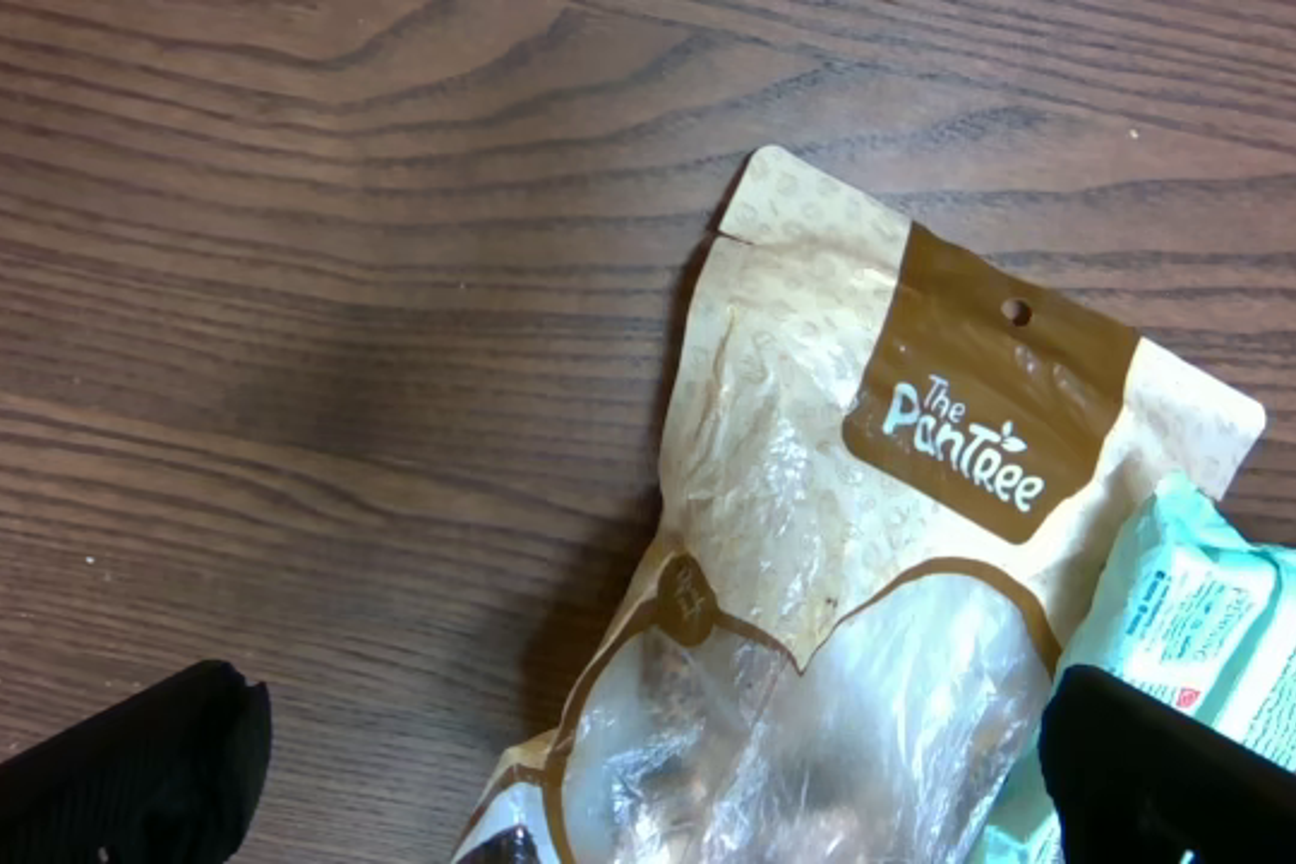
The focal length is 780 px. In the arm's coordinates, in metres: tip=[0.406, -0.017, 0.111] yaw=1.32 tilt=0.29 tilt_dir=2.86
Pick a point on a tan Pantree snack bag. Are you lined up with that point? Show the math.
Tan Pantree snack bag: pixel (930, 428)
Spot straight below the gripper: (620, 487)
Offset right in the picture ≈ 0.073 m
Offset up in the picture ≈ 0.022 m
Picture right, in the arm's axes = (cos(yaw), sin(yaw)) = (cos(1.32), sin(1.32)) = (0.248, 0.969)
Picture up, in the arm's axes = (-sin(yaw), cos(yaw)) = (-0.969, 0.248)
Move = offset right × picture right + offset up × picture up = 0.073 × (0.248, 0.969) + 0.022 × (-0.969, 0.248) = (-0.003, 0.076) m
Goal = tip + move = (0.406, -0.017) + (-0.003, 0.076) = (0.403, 0.059) m
Distance to move = √((-0.003)² + 0.076²) = 0.076 m
Lined up (within 0.02 m)? 0.076 ≥ 0.02, so no
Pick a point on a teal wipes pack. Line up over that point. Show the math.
Teal wipes pack: pixel (1234, 625)
Spot straight below the gripper: (620, 487)
Offset right in the picture ≈ 0.144 m
Offset up in the picture ≈ -0.023 m
Picture right, in the arm's axes = (cos(yaw), sin(yaw)) = (cos(1.32), sin(1.32)) = (0.248, 0.969)
Picture up, in the arm's axes = (-sin(yaw), cos(yaw)) = (-0.969, 0.248)
Move = offset right × picture right + offset up × picture up = 0.144 × (0.248, 0.969) + (-0.023) × (-0.969, 0.248) = (0.058, 0.134) m
Goal = tip + move = (0.406, -0.017) + (0.058, 0.134) = (0.464, 0.117) m
Distance to move = √(0.058² + 0.134²) = 0.146 m
Lined up before the move (within 0.02 m)? 0.146 ≥ 0.02, so no
